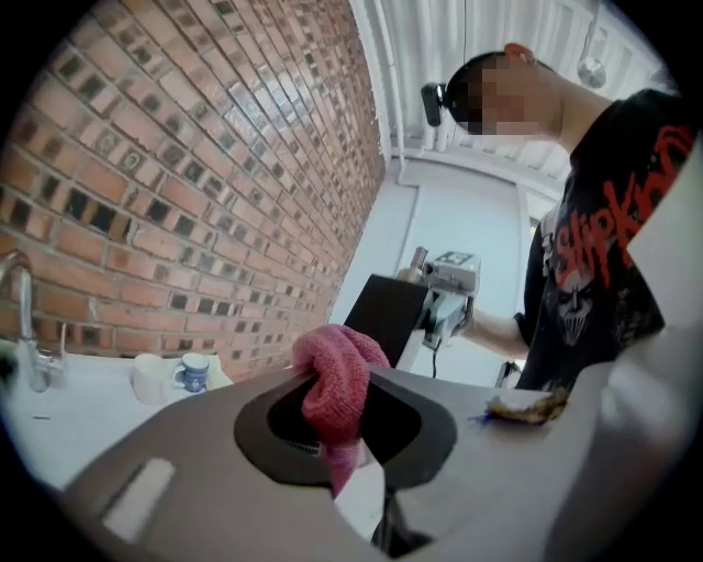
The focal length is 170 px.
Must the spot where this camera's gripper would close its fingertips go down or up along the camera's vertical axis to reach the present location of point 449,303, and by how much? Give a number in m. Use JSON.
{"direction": "up", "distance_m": 0.027}

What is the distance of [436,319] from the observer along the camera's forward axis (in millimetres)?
131

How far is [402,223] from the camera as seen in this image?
4.315 ft

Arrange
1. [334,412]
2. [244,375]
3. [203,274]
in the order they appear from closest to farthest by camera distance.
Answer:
1. [334,412]
2. [203,274]
3. [244,375]

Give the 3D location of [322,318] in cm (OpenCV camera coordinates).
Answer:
(-22.9, 28.6, 115.9)

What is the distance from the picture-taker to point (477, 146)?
44.95 inches

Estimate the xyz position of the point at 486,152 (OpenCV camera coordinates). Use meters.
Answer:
(1.309, -1.268, 1.141)

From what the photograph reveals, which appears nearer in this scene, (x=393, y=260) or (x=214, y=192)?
(x=214, y=192)

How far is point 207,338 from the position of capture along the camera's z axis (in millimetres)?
406

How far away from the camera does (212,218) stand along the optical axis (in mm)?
345

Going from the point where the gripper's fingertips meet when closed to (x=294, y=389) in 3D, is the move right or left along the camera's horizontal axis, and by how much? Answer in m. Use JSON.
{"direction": "left", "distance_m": 0.037}

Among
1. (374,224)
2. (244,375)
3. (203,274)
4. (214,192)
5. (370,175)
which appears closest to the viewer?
(214,192)

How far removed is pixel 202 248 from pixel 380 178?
150.1 cm

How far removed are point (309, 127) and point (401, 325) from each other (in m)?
0.768

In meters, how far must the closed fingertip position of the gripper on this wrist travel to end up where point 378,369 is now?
0.021

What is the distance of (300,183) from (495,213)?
5.051 ft

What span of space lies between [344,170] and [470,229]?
106.3 cm

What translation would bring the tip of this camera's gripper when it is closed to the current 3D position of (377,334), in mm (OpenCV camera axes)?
(11, -8, 20)

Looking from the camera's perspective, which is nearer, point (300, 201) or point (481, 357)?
point (300, 201)

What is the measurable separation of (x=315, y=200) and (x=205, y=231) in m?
0.491

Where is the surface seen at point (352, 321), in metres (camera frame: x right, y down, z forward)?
(-0.002, 0.038, 0.149)

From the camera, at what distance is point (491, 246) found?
107.5cm

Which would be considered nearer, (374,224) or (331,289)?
(331,289)

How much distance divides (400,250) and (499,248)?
2.651 feet

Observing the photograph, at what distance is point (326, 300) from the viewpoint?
1141 mm

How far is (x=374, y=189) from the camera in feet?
4.366

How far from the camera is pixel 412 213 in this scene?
4.291 feet
